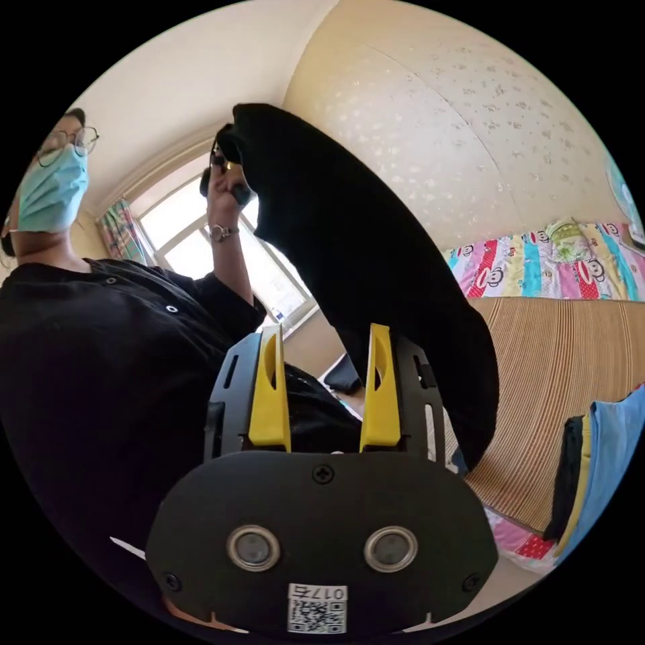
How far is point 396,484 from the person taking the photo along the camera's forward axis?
41mm

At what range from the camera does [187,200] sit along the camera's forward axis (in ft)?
4.611

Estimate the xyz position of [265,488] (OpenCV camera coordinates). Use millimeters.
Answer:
(-16, 44, 40)

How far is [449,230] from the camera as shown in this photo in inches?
49.01

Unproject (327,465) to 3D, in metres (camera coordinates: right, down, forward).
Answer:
(0.002, 0.039, 0.047)

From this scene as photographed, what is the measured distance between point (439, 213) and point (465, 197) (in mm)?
280

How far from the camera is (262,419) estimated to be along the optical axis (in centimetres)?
6.6

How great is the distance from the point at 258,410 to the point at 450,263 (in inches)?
64.09

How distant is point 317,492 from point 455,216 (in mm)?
1783

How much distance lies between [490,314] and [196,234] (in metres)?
2.399

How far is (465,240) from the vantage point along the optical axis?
118.6cm

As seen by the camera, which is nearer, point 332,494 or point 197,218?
point 332,494

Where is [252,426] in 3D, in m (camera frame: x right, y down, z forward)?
(-0.027, 0.036, 0.063)

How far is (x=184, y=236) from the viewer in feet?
4.777

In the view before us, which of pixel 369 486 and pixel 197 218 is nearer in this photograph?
pixel 369 486

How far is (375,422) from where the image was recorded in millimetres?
65

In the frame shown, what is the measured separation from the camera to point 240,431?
0.061m

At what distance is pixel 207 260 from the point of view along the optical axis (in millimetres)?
1578

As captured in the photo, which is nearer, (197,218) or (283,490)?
(283,490)
